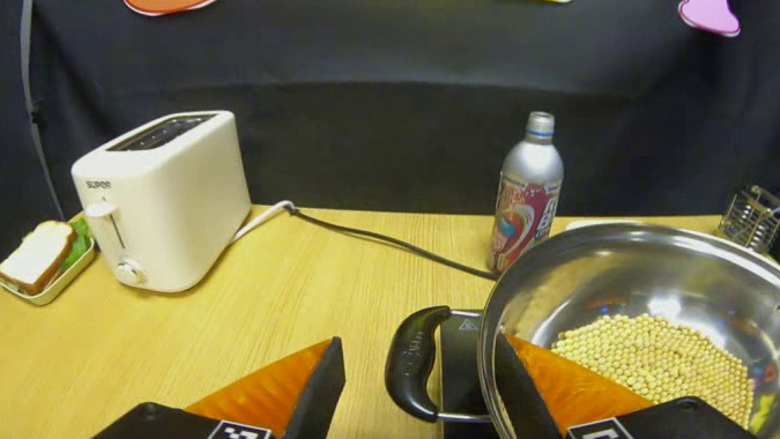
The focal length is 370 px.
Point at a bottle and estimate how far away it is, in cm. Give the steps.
Location: (528, 193)
Endpoints: (498, 190), (558, 198)
Apparent size = √((558 − 498)² + (198 − 190)²) = 61 px
Actual size ≈ 5.7 cm
Depth = focal length × actual size ÷ apparent size = 370 × 5.7 ÷ 61 = 34.6 cm
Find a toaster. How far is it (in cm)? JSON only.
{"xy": [164, 198], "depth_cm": 27.5}
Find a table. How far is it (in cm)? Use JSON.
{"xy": [173, 346], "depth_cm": 23.9}
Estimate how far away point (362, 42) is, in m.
0.506
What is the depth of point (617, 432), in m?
0.064
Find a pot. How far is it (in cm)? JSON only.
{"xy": [670, 311], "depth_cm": 22.4}
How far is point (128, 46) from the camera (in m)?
0.431
